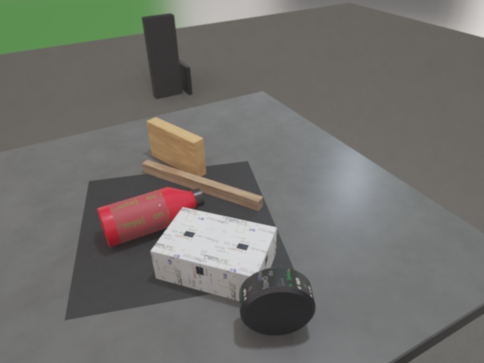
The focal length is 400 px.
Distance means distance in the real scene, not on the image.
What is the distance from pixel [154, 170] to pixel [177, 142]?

around 3 in

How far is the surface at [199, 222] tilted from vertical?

around 90 degrees

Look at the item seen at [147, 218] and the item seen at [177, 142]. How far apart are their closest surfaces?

around 3 in

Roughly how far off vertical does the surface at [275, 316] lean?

around 0 degrees

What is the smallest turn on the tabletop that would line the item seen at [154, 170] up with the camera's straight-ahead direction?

around 60 degrees

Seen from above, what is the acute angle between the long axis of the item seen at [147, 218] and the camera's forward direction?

around 62 degrees

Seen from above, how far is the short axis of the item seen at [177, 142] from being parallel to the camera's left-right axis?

around 48 degrees

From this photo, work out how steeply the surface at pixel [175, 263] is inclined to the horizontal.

around 90 degrees

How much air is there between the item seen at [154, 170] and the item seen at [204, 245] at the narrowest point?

around 3 in

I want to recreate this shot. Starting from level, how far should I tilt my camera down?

around 35 degrees

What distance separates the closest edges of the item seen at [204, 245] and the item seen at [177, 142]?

around 6 in

